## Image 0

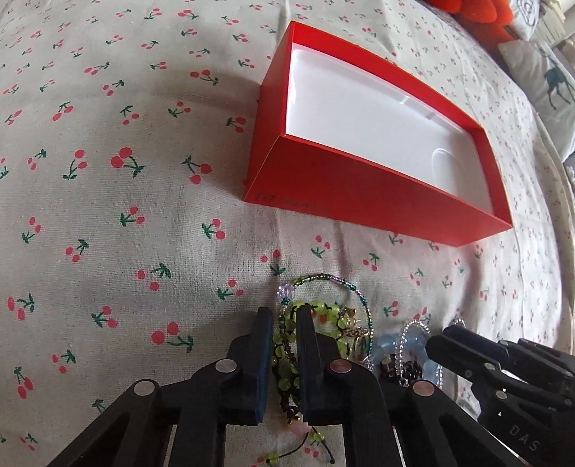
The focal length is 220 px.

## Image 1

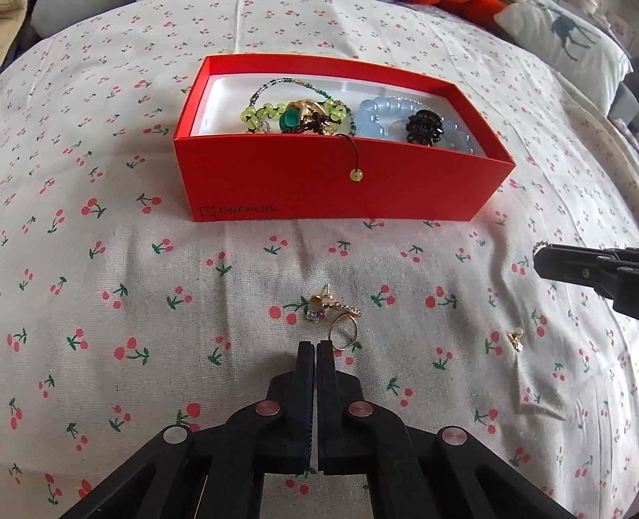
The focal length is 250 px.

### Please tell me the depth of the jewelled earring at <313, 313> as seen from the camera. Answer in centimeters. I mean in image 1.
approx. 13.5 cm

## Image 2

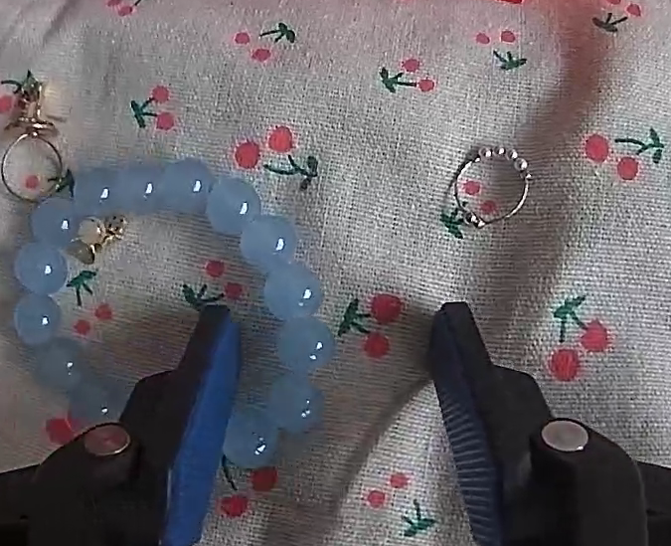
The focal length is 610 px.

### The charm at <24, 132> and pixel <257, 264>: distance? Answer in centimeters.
approx. 7.1 cm

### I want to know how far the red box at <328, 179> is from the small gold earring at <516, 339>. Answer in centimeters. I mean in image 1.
approx. 13.9 cm

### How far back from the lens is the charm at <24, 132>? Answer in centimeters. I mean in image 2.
approx. 13.7 cm

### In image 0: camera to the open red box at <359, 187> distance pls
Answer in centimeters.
approx. 11.1 cm

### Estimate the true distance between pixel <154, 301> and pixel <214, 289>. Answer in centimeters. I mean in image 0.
approx. 2.8 cm

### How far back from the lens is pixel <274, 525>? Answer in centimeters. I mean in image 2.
approx. 10.9 cm

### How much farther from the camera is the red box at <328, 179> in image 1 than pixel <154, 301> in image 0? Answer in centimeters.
3.1 cm

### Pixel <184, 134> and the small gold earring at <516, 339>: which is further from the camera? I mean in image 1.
the small gold earring at <516, 339>

